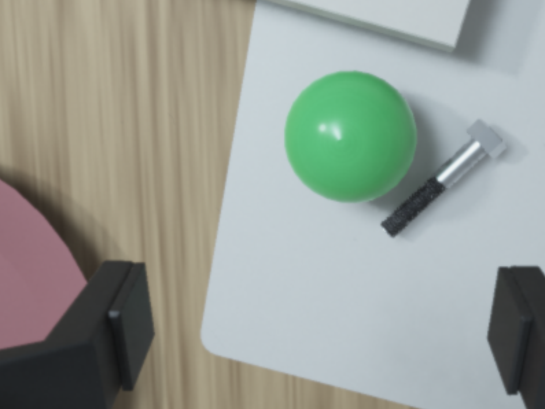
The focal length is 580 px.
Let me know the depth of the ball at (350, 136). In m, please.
about 0.222 meters

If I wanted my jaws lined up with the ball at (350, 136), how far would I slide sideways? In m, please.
0.010 meters right

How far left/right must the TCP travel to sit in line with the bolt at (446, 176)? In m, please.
0.055 meters right

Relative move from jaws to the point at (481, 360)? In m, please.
0.075 meters right / 0.132 meters down / 0.125 meters forward

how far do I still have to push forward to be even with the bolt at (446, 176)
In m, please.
about 0.143 meters

